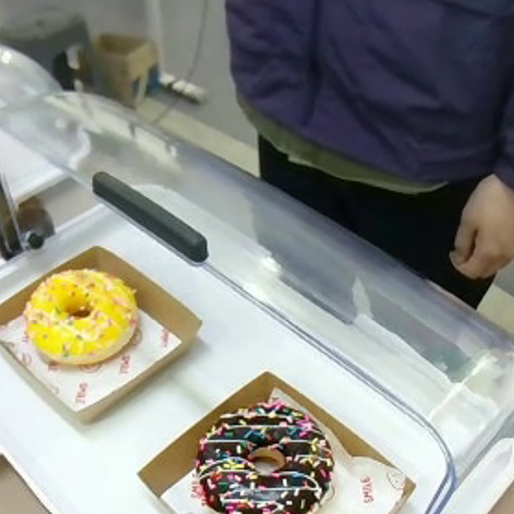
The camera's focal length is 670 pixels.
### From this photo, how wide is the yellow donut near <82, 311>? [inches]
Roughly 3.6 inches.

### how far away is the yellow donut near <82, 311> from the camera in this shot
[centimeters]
About 55.5 centimeters.

